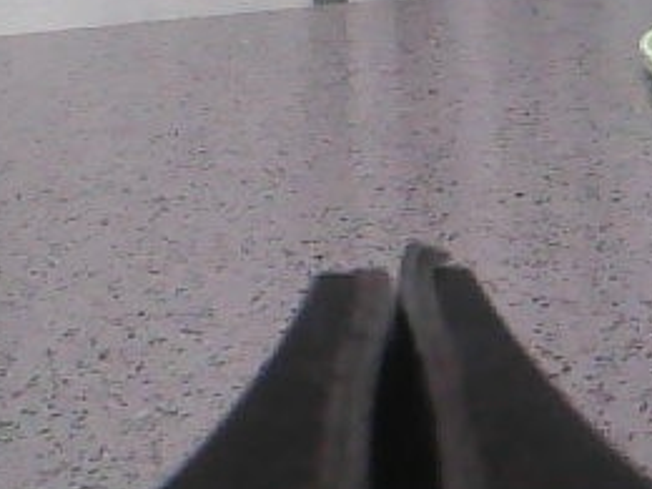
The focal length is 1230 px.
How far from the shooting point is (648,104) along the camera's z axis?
1.538 feet

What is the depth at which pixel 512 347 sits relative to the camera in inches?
3.98

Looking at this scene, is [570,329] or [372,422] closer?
[372,422]

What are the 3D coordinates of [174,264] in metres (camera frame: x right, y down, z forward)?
(-0.047, 0.006, 0.389)

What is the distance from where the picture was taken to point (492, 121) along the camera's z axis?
46.8 cm

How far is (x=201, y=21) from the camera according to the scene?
0.66 m

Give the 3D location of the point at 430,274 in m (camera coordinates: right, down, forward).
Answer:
(0.010, 0.003, 0.119)

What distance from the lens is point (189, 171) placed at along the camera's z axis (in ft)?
1.50

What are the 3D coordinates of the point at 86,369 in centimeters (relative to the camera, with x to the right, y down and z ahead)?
(-6.3, 3.2, 33.9)

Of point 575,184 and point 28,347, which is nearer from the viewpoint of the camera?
point 28,347

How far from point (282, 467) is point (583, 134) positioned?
381 millimetres

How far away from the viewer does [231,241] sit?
39.9cm

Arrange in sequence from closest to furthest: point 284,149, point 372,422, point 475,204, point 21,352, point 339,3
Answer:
point 372,422 → point 21,352 → point 475,204 → point 284,149 → point 339,3

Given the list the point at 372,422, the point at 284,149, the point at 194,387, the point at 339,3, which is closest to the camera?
the point at 372,422

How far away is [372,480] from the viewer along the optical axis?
96 mm

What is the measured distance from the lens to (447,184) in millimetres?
420

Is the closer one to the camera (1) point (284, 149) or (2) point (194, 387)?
(2) point (194, 387)

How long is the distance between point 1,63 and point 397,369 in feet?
1.79

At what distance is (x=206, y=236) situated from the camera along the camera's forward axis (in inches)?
15.94

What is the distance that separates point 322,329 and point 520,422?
0.074ft

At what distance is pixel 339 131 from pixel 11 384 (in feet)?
0.61

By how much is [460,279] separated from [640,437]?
0.591 feet
